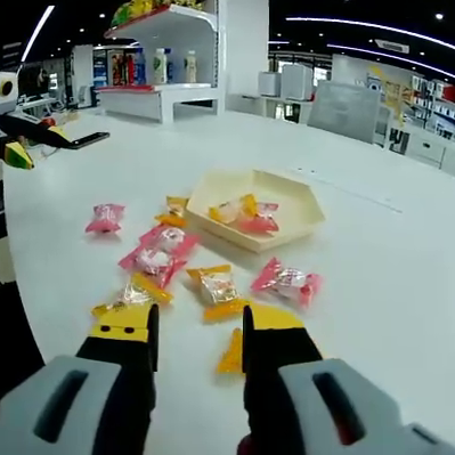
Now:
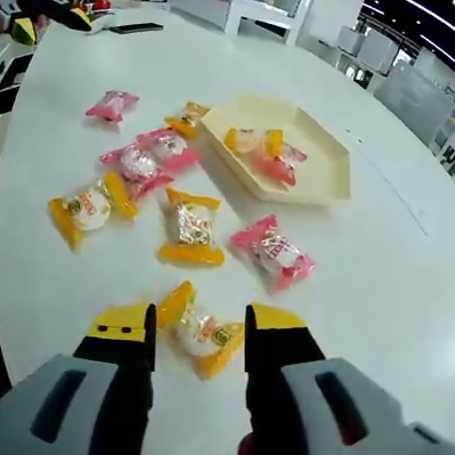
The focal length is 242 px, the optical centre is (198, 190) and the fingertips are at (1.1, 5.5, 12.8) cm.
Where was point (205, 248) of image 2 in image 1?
[237, 300]
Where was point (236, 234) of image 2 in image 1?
[253, 282]
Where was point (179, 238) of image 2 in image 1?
[215, 302]
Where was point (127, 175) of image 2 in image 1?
[149, 270]
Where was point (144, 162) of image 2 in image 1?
[159, 256]
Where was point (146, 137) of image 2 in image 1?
[148, 236]
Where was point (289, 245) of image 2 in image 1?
[296, 272]
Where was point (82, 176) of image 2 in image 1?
[110, 282]
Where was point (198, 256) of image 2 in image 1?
[234, 308]
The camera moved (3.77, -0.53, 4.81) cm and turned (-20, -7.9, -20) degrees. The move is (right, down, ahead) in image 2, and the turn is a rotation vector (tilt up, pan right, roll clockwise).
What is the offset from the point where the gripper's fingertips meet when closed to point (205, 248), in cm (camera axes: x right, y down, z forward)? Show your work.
Match in image 1: (237, 300)
Lens distortion: noticeable, but triangulation still works here
With the camera's turn undone = (237, 300) rotated by (20, 7.9, 20) degrees = (243, 223)
Shift in x = 243 - 205 = 38 px
Pixels from centre = 243 - 198 = 45 px
Depth = (focal length · move right - pixels from centre · move ahead) / shift = (242 · 3.77 - 45 · 4.81) / 38 = (912.34 - 216.45) / 38 = 695.89 / 38 = 18.3 cm
Right of the camera = (x - centre x) · depth / focal length = (205 - 198) · 18.3 / 242 = 0.5 cm
Down from the camera = (y - centre y) · depth / focal length = (248 - 190) · 18.3 / 242 = 4.4 cm
From the fingertips = (right, down, depth) - fingertips = (0.5, 4.4, 18.3) - (1.1, 5.5, 12.8) = (-0.6, -1.1, 5.5) cm
Would the fingertips close on that exact spot? no
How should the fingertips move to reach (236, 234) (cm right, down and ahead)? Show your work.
Match in image 1: (253, 282)
Lens distortion: small
With the camera's turn undone = (253, 282) rotated by (20, 7.9, 20) degrees = (264, 214)
Shift in x = 264 - 236 = 28 px
Pixels from centre = 264 - 198 = 66 px
Depth = (focal length · move right - pixels from centre · move ahead) / shift = (242 · 3.77 - 66 · 4.81) / 28 = (912.34 - 317.46) / 28 = 594.88 / 28 = 21.2 cm
Right of the camera = (x - centre x) · depth / focal length = (236 - 198) · 21.2 / 242 = 3.3 cm
Down from the camera = (y - centre y) · depth / focal length = (234 - 190) · 21.2 / 242 = 3.9 cm
From the fingertips = (right, down, depth) - fingertips = (3.3, 3.9, 21.2) - (1.1, 5.5, 12.8) = (2.2, -1.6, 8.4) cm
Would the fingertips close on that exact spot? no
